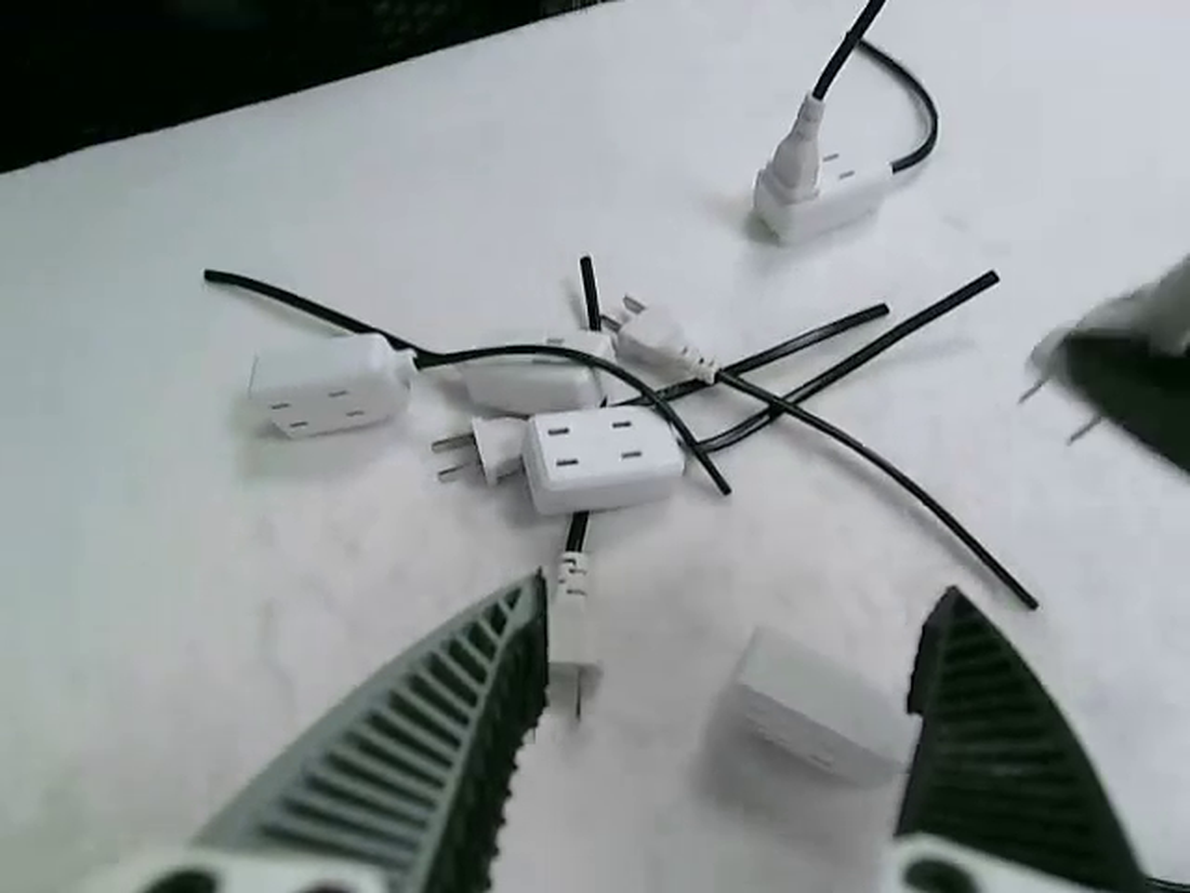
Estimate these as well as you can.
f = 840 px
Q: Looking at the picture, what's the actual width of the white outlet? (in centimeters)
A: 3.3cm
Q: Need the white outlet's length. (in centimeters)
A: 5.1cm
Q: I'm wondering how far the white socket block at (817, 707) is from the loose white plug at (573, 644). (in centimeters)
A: 7.3cm
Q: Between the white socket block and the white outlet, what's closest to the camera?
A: the white socket block
